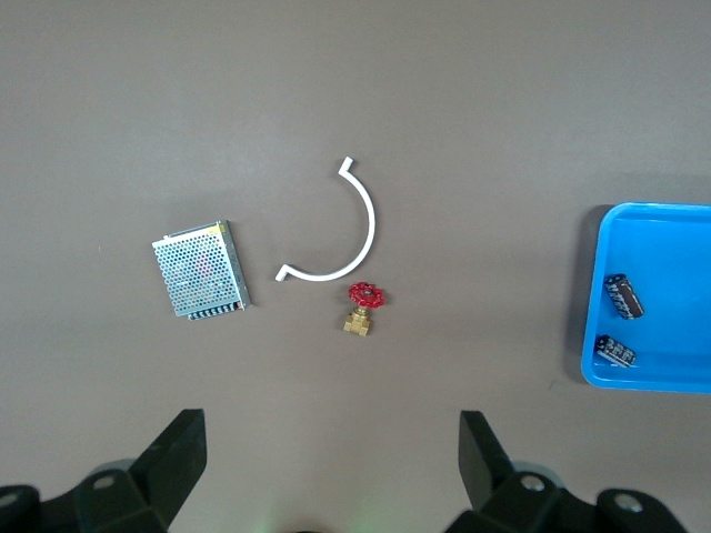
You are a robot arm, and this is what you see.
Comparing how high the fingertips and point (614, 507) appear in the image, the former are higher.
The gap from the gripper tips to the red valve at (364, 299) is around 42.8 centimetres.
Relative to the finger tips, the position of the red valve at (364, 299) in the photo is higher.
